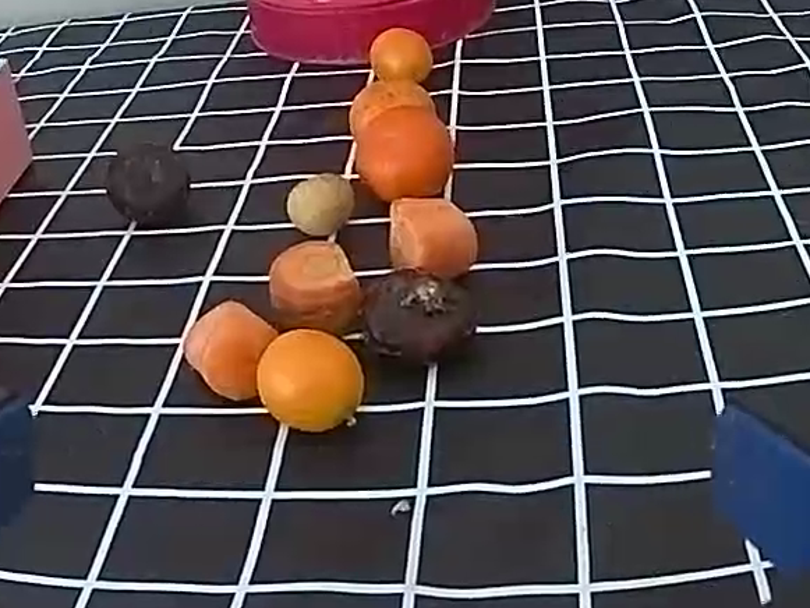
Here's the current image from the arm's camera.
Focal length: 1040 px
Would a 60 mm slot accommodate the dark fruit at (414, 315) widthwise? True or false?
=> True.
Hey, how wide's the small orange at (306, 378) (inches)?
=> 1.3 in.
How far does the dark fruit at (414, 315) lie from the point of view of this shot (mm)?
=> 334 mm.
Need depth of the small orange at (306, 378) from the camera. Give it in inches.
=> 12.1 in.
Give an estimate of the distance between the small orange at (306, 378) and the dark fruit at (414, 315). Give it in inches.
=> 1.8 in.
